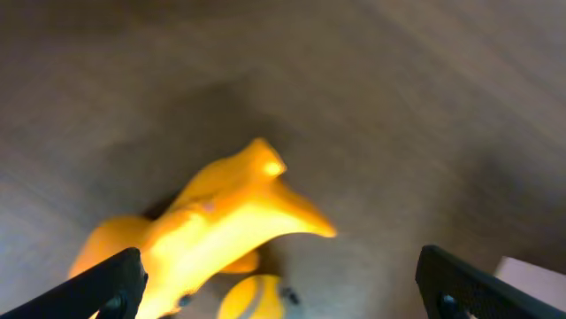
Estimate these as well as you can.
Tell me how much farther the gripper must advance to line up with the yellow toy located at (236,208).
A) 24 millimetres
B) 38 millimetres
C) 95 millimetres
D) 60 millimetres
D
What lateral offset separates the yellow toy located at (236,208) from the gripper's fingertips?
A) 25 millimetres right
B) 25 millimetres left
B
